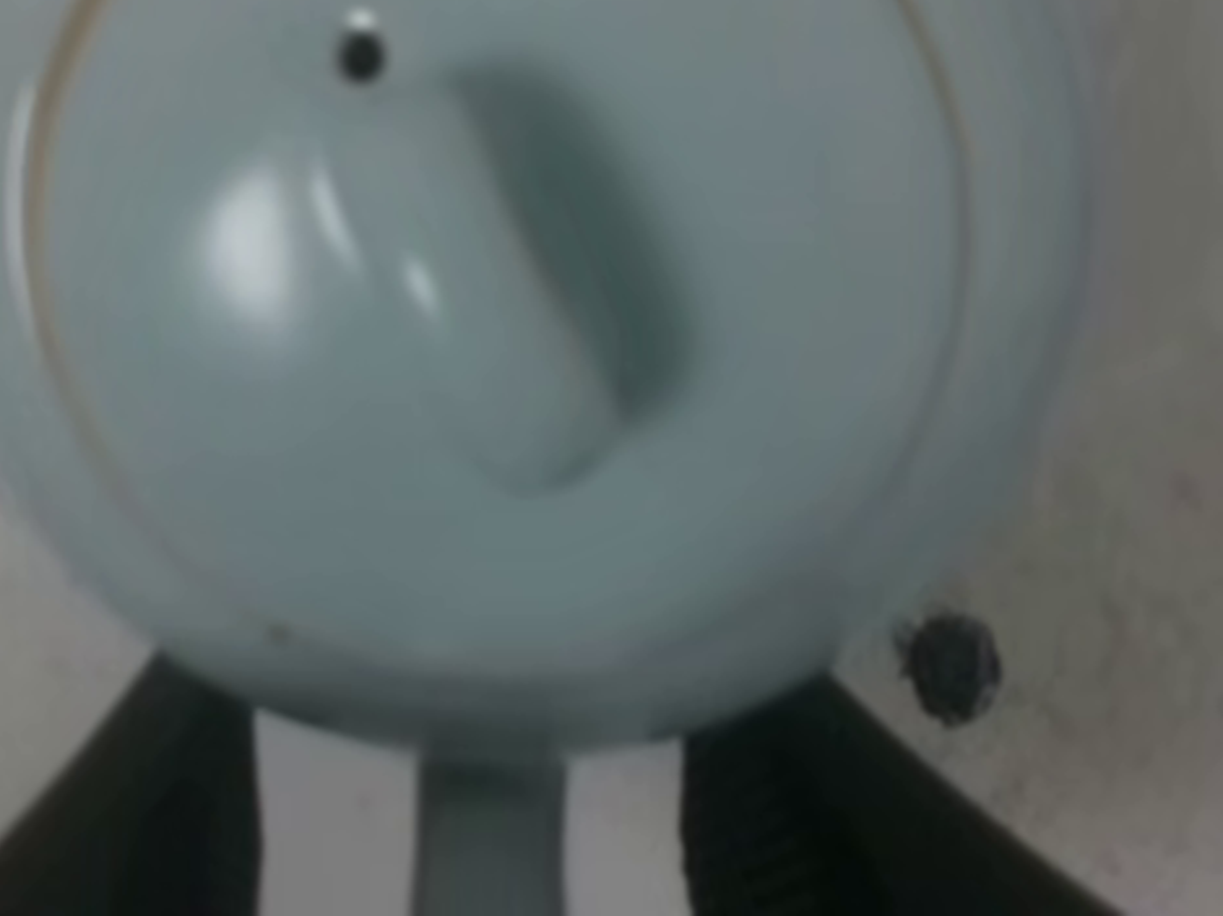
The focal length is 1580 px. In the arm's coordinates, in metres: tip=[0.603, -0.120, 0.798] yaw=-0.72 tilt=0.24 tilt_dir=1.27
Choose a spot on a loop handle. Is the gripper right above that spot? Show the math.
Loop handle: at (493, 852)
Where the gripper would land: (432, 690)
Offset right in the image ≈ 0.005 m
Offset up in the image ≈ -0.002 m
Image right, in the arm's axes = (cos(yaw), sin(yaw)) = (cos(-0.72), sin(-0.72)) = (0.752, -0.659)
Image up, in the arm's axes = (-sin(yaw), cos(yaw)) = (0.659, 0.752)
Move = offset right * image right + offset up * image up = 0.005 * (0.752, -0.659) + (-0.002) * (0.659, 0.752) = (0.002, -0.005) m
Goal = tip + move = (0.603, -0.120) + (0.002, -0.005) = (0.605, -0.125) m
Distance to move = sqrt(0.002^2 + (-0.005)^2) = 0.005 m
Lined up (within 0.02 m)? 0.005 < 0.02, so yes
